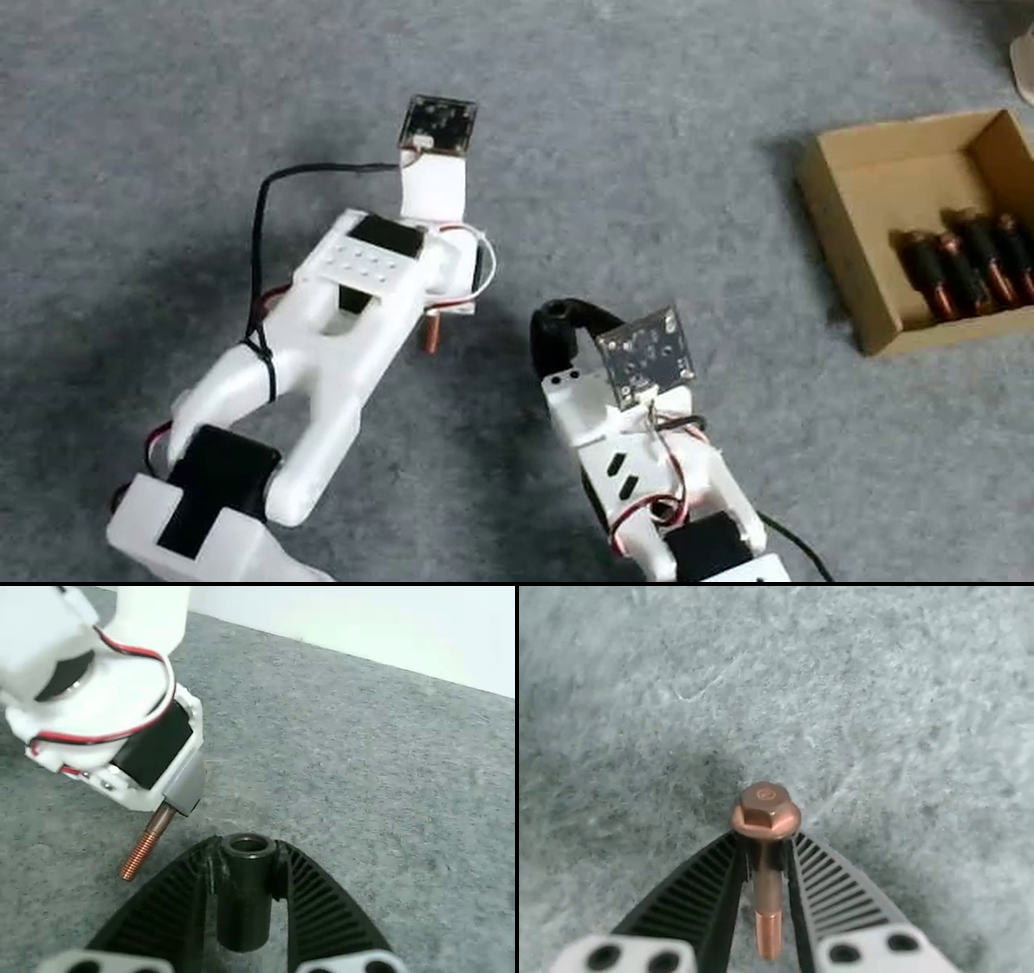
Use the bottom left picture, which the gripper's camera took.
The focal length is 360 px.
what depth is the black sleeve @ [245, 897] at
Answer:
11.6 cm
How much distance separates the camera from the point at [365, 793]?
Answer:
26.1 cm
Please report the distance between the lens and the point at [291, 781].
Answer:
26.4 cm
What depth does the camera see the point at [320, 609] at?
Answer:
40.5 cm
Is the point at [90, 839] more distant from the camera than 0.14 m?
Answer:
Yep
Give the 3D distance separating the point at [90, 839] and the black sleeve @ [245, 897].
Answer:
14.0 cm
